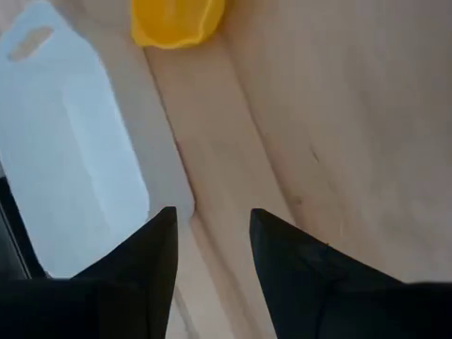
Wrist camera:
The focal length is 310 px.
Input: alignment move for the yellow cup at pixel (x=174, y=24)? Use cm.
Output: 2.3 cm left, 8.1 cm up
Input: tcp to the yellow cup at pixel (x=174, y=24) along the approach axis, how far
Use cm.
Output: About 14.0 cm
